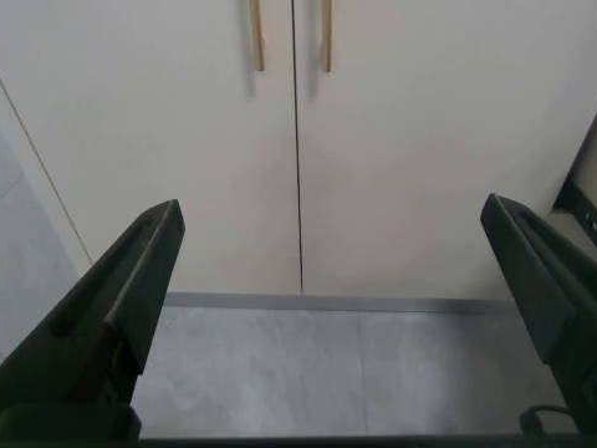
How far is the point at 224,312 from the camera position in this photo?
98.1 centimetres

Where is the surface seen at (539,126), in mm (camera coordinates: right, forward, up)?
(338, 559, 138)

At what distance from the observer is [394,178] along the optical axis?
63.5 cm

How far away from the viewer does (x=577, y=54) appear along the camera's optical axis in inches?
19.38

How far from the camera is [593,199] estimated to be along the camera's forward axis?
1.903 ft

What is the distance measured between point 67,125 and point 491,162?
64.2cm

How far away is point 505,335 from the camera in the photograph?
2.882ft

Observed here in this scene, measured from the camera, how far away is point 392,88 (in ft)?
1.766

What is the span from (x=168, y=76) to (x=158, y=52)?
0.104 ft

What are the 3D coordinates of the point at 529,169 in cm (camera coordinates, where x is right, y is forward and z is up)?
(35.1, 60.6, 8.3)

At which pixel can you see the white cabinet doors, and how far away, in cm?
(287, 138), 60.1 cm

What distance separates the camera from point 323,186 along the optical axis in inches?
25.75

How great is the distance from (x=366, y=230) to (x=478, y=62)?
0.318m

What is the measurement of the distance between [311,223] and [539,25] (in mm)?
427

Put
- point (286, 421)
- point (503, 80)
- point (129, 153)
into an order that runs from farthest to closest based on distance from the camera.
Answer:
point (286, 421)
point (129, 153)
point (503, 80)

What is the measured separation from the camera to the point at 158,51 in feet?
1.728

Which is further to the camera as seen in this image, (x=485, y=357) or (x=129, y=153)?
(x=485, y=357)

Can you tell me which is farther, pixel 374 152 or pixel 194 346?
pixel 194 346
